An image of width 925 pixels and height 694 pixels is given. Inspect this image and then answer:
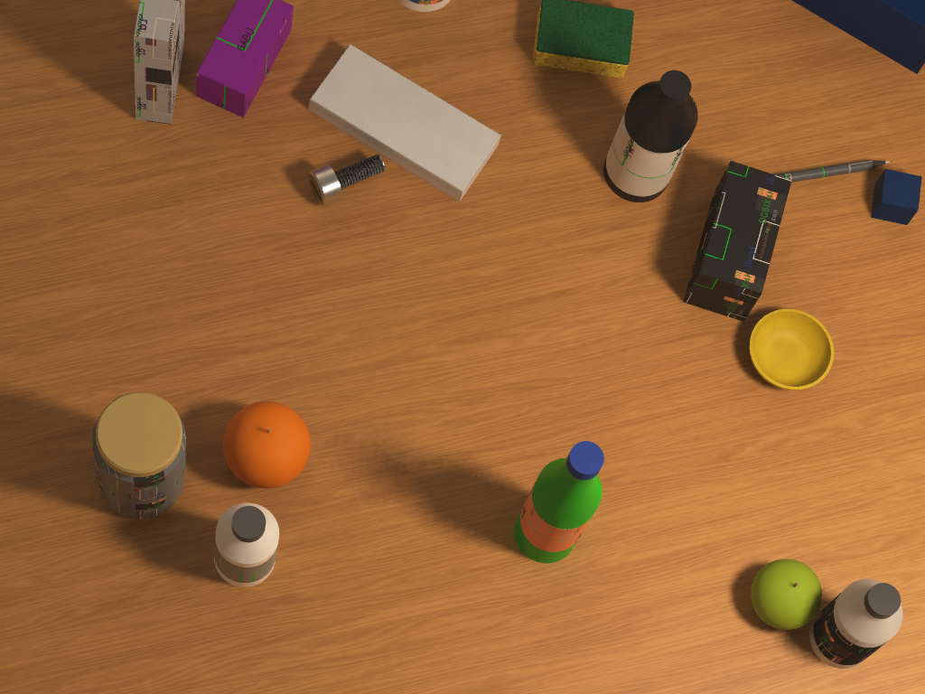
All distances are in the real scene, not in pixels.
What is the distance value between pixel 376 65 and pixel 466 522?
0.47 metres

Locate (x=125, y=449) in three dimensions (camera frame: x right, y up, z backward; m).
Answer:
(-0.296, -0.090, -2.029)

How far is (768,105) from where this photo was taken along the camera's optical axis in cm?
238.3

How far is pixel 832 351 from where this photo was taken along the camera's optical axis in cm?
226.2

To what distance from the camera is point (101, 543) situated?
7.008ft

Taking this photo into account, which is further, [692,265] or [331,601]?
[692,265]

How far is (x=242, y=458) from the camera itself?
83.32 inches

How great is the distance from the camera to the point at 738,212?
2249mm

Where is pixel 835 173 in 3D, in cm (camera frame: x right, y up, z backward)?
(37.9, 17.7, -235.5)

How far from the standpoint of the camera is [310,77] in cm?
233.1

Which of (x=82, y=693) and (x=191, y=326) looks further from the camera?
(x=191, y=326)

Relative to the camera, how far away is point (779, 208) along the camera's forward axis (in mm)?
2256

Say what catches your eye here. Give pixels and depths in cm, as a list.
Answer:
- box (404, 122): 229.7 cm

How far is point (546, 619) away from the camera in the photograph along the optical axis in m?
2.16

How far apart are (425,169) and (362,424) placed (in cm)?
26.7

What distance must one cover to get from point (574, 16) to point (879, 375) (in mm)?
475

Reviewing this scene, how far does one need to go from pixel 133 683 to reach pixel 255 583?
143 mm
